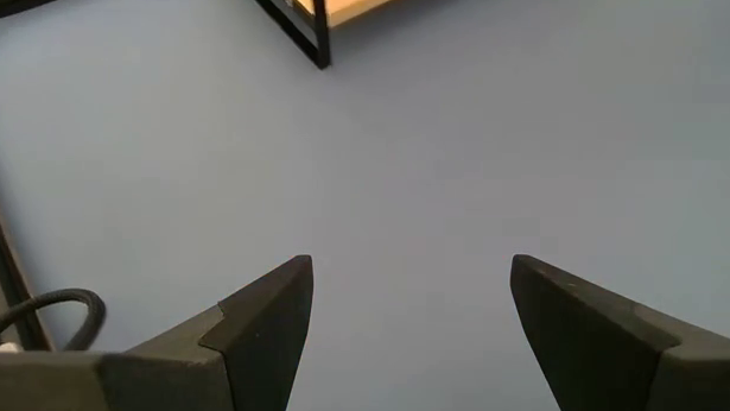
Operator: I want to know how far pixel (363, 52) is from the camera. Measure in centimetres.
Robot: 32.1 centimetres
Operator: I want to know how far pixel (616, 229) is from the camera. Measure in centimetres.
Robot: 25.7 centimetres
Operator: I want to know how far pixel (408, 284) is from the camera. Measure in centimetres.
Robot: 23.7 centimetres
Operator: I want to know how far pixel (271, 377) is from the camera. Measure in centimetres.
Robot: 7.8 centimetres
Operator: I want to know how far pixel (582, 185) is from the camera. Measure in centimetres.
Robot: 27.1 centimetres
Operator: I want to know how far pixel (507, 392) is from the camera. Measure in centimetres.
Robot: 21.1 centimetres
